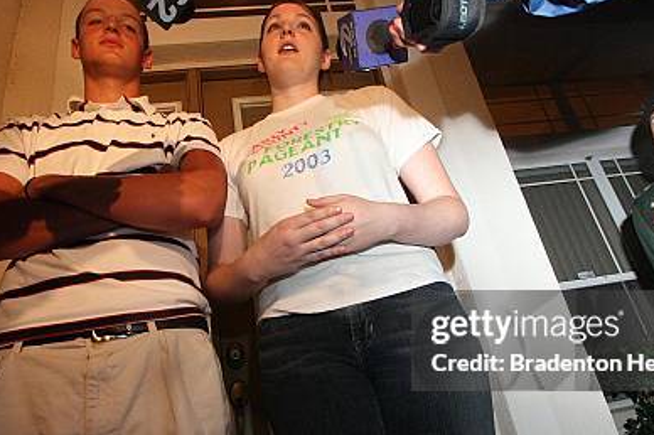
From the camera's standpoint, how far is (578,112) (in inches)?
140

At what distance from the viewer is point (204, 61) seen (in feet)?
6.06

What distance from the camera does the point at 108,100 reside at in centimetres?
117

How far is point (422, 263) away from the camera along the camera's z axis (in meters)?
0.95

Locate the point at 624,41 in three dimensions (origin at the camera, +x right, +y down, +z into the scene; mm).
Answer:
(1998, -1181, 3250)

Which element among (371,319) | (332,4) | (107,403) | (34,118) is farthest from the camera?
(332,4)

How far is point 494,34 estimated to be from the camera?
129 inches

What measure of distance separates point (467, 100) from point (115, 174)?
122 cm

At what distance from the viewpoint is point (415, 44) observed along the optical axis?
3.26ft

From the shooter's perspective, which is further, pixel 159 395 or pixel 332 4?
pixel 332 4

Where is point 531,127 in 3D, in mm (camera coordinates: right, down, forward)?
(1480, -649, 3474)

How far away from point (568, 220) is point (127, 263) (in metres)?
2.71

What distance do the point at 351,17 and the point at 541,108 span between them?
9.41ft

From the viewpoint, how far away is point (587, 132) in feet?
10.2

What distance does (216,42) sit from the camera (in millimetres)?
1805

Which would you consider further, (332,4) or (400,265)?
(332,4)

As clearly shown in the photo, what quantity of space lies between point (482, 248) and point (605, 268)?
5.40ft

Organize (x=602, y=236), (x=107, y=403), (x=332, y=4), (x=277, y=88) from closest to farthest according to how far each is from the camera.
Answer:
(x=107, y=403), (x=277, y=88), (x=332, y=4), (x=602, y=236)

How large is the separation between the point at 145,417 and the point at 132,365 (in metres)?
0.08

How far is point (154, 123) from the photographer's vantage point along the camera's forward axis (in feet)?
3.52

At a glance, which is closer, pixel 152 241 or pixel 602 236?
pixel 152 241

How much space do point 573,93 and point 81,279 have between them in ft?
12.4

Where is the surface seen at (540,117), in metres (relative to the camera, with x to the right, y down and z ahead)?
(1.56, -0.73, 3.52)
